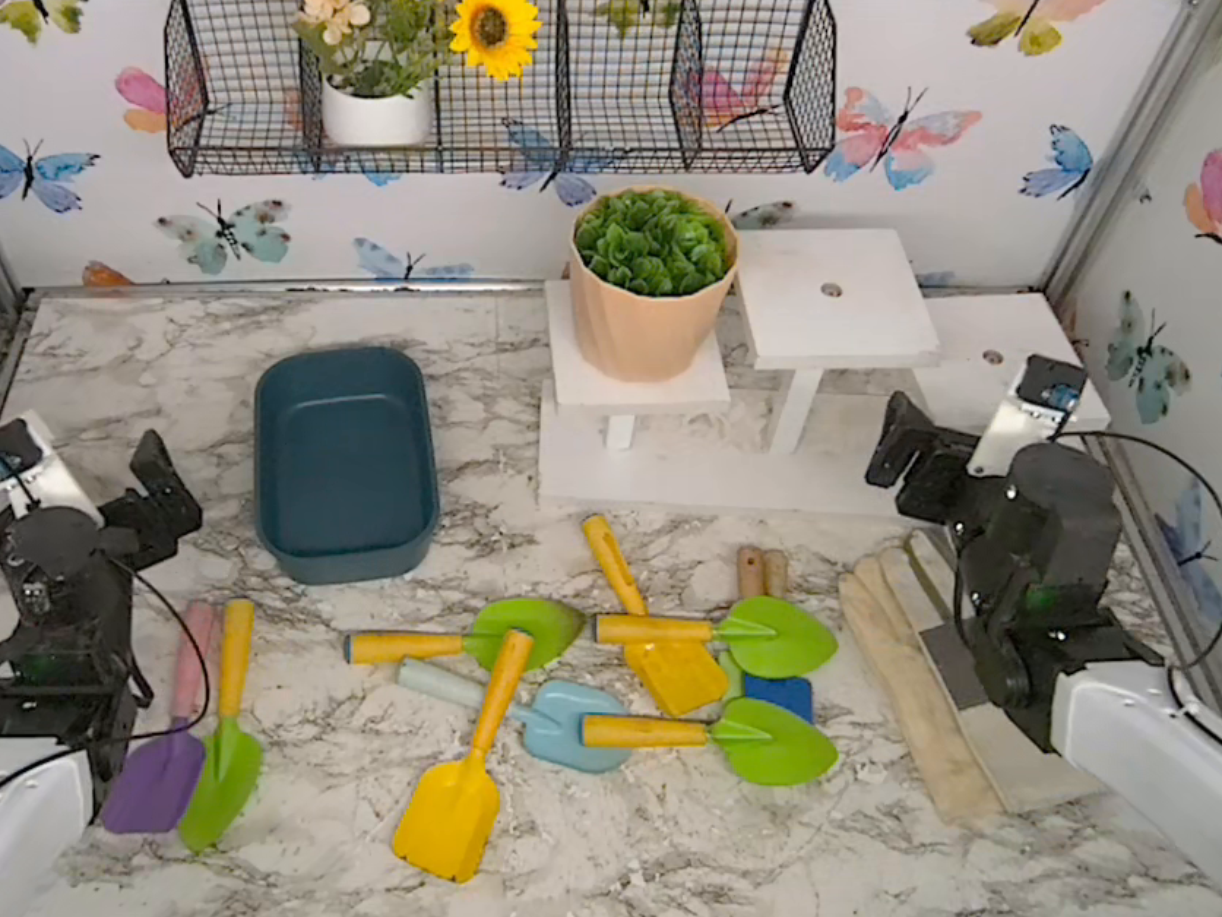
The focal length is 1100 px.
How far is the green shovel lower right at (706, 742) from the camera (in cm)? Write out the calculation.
Edge pixels: (583, 742), (830, 742)
Physical span ≈ 20.7 cm
Span in the image = 830 - 583 = 247 px
Depth = focal length × physical span / span in the image = 1100 × 20.7 / 247 = 92.2 cm
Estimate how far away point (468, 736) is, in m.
0.903
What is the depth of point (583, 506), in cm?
106.3
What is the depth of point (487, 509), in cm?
105.4
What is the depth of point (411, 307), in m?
1.235
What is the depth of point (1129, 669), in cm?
61.7
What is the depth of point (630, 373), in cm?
93.8
